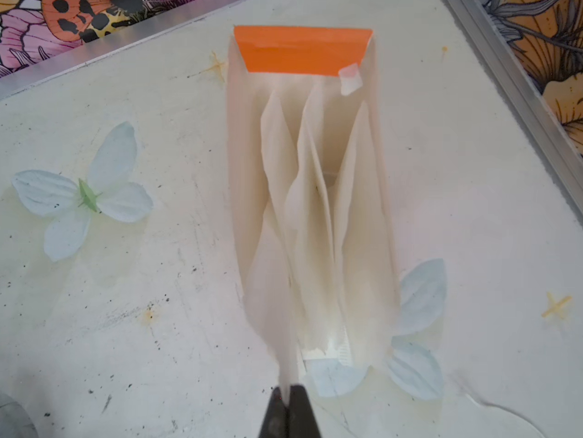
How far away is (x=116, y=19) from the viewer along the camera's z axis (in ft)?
0.980

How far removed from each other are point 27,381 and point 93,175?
147 millimetres

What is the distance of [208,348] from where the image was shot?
0.698 ft

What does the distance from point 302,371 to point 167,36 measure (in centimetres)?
28.6

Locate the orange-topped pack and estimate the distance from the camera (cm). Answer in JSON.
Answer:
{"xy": [302, 49], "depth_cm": 11.8}

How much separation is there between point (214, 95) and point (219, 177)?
7.1 cm

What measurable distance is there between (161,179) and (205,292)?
0.304 feet

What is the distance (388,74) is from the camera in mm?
260

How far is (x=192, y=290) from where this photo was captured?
0.732ft

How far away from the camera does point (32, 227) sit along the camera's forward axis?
241 mm

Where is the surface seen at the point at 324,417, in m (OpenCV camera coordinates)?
(0.022, 0.121, 0.199)

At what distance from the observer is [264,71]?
0.122 m

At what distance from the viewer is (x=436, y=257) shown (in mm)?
222

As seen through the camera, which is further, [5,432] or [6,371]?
[6,371]

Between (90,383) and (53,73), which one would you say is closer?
(90,383)

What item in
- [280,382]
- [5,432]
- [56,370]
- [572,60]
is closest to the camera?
[280,382]

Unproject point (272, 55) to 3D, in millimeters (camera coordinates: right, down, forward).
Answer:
(-8, -59, 120)

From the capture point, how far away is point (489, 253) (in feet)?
0.726

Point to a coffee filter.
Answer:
[268,298]
